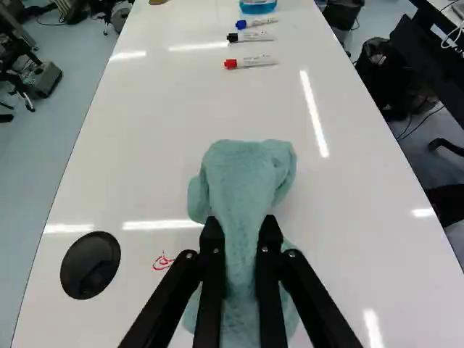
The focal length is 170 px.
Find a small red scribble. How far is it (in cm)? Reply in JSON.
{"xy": [162, 262], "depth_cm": 23.8}
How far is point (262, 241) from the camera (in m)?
0.123
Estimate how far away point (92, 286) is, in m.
0.230
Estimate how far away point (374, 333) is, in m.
0.192
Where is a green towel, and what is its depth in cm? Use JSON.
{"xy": [243, 175], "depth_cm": 13.2}
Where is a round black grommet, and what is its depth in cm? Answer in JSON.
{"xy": [90, 266], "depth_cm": 24.0}
